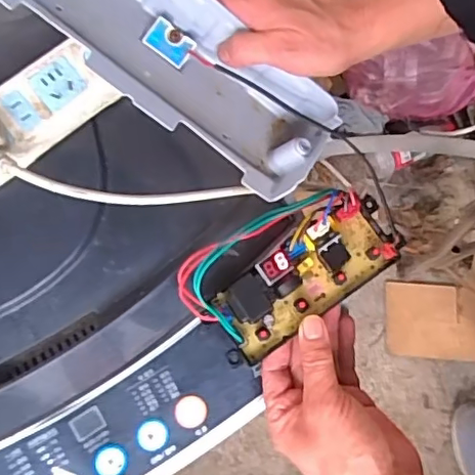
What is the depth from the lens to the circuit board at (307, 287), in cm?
43.3
